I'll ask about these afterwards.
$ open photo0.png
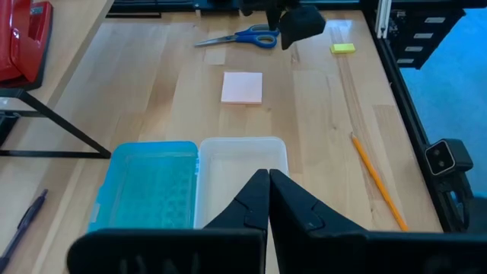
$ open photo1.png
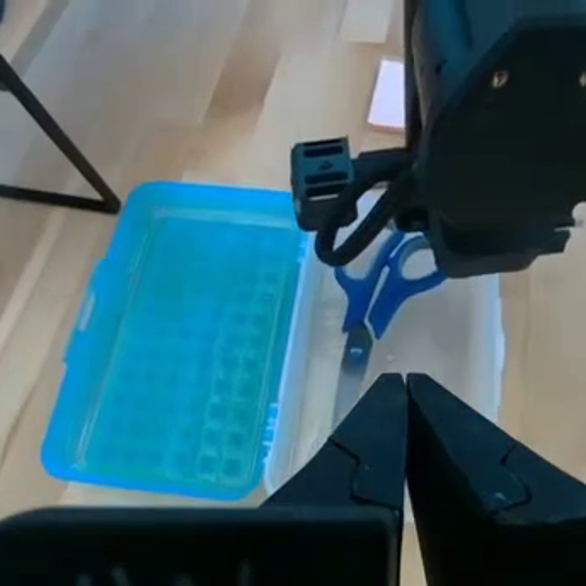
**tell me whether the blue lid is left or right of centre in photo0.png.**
Left

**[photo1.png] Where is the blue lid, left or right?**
Left

